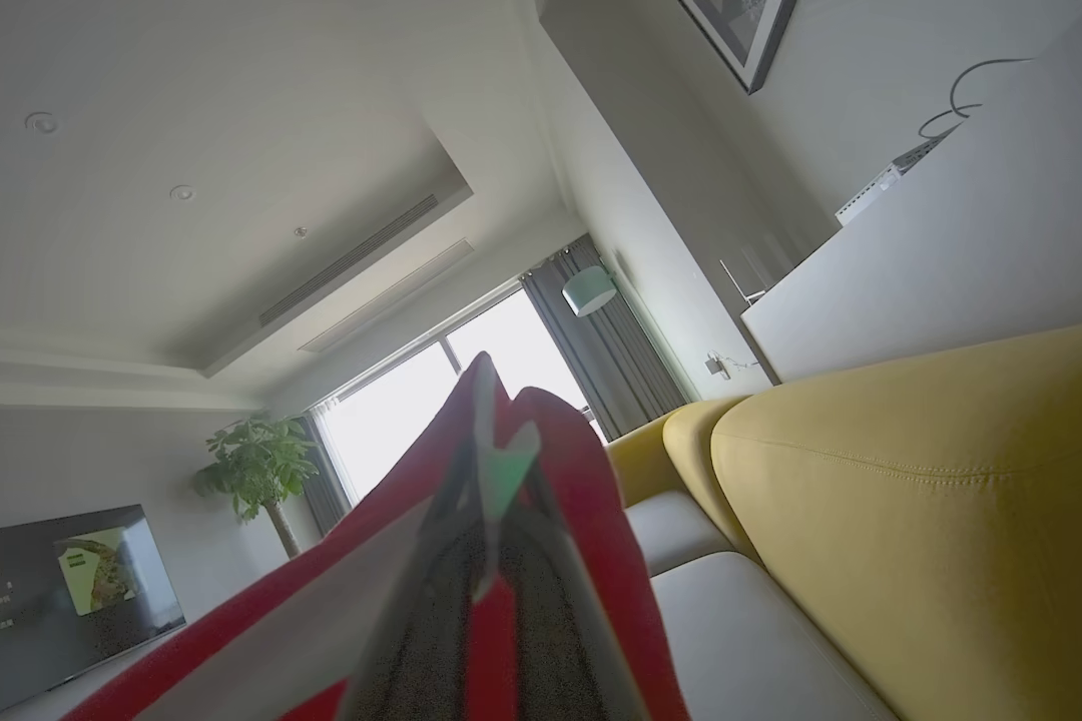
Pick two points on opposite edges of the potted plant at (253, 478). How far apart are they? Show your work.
True span ~ 61.3 cm
Edges: (205, 466), (303, 491)
Apparent span = sqrt((303 - 205)**2 + (491 - 466)**2) = 101 px
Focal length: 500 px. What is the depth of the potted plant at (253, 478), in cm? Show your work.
Distance from the camera = focal length * true span / apparent span = 500 * 61.3 / 101 = 303.5 cm
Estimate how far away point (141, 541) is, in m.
2.442
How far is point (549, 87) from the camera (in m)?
2.039
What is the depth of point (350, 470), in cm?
362.3
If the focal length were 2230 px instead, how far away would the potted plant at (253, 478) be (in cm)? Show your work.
Distance from the camera = focal length * true span / apparent span = 2230 * 61.3 / 101 = 1353.5 cm
